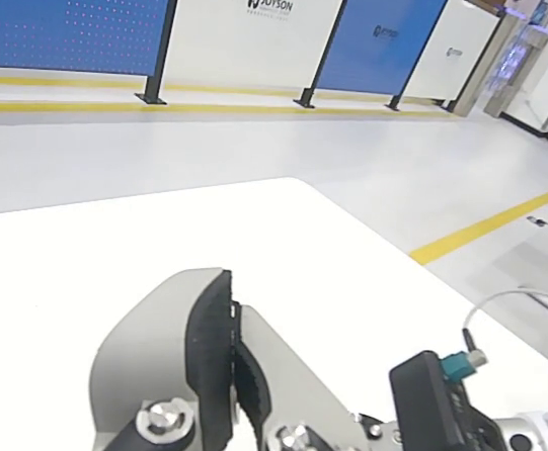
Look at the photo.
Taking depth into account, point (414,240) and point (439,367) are 2.36 m apart.
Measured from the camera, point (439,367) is 0.27 m away.
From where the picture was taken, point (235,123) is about 2.92 m away.
